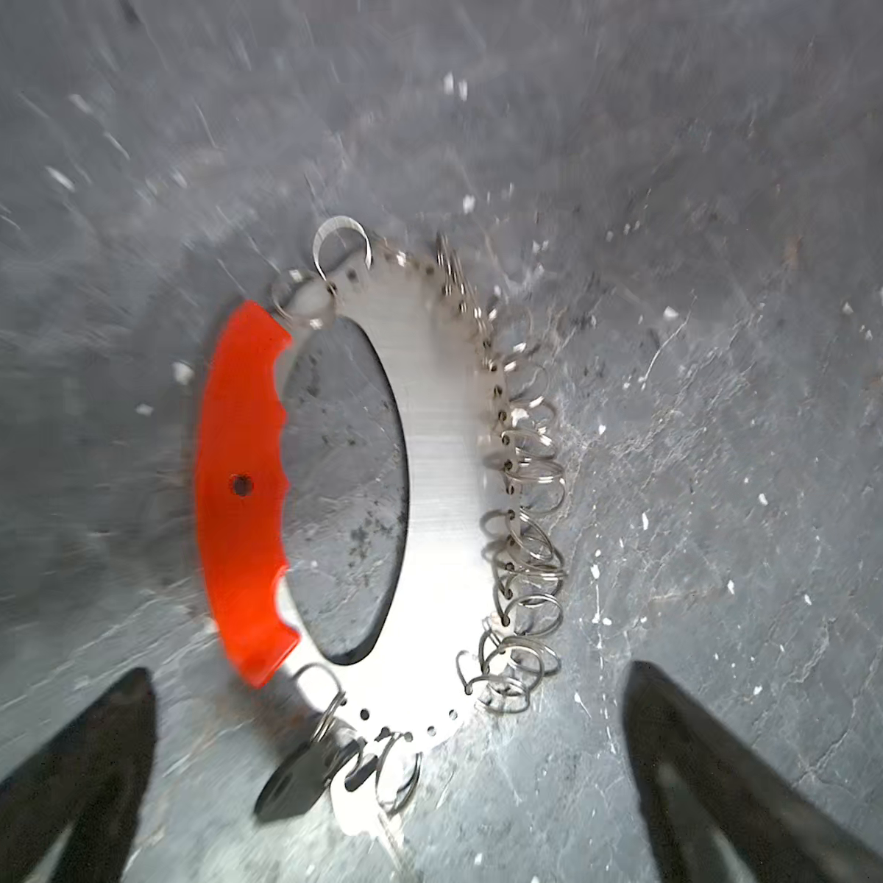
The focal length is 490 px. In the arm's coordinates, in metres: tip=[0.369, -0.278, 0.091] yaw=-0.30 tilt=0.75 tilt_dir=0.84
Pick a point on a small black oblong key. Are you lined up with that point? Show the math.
Small black oblong key: at (293, 780)
Where the gripper would land if lowered vertically: (310, 629)
Gap right in the image ≈ -0.004 m
Gap up in the image ≈ -0.043 m
Image right, in the arm's axes = (cos(yaw), sin(yaw)) = (cos(-0.30), sin(-0.30)) = (0.955, -0.296)
Image up, in the arm's axes = (-sin(yaw), cos(yaw)) = (0.296, 0.955)
Move = gap right × image right + gap up × image up = -0.004 × (0.955, -0.296) + (-0.043) × (0.296, 0.955) = (-0.017, -0.040) m
Target = tip + move = (0.369, -0.278) + (-0.017, -0.040) = (0.352, -0.318) m
Distance to move = √((-0.017)² + (-0.040)²) = 0.043 m
Lined up (within 0.02 m)? 0.043 ≥ 0.02, so no
